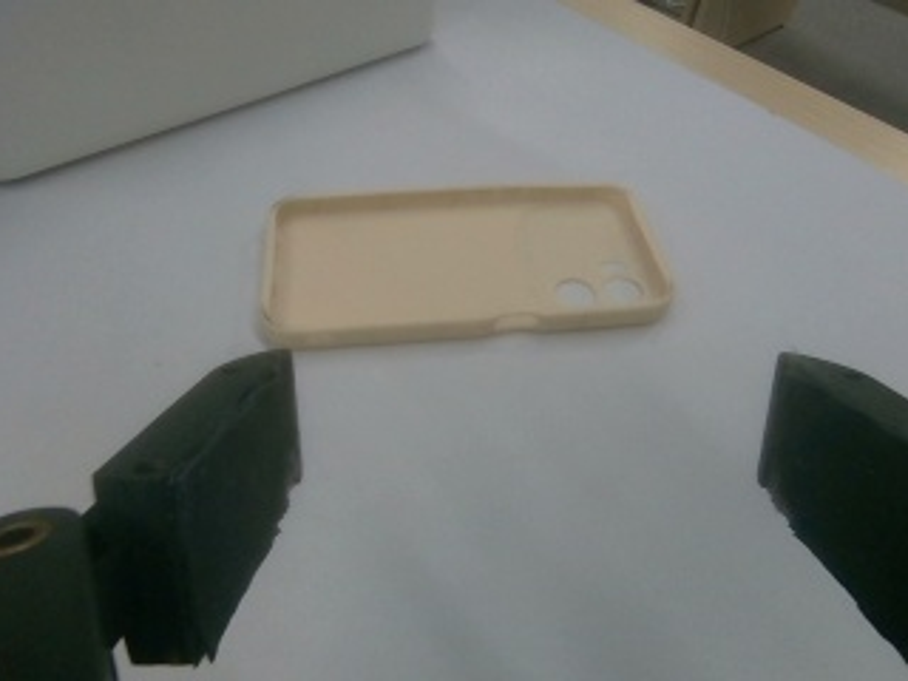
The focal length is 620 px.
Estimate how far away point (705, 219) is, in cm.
30.0
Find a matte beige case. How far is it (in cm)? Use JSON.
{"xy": [452, 262], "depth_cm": 26.9}
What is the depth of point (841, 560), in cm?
7.9
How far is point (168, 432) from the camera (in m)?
0.072
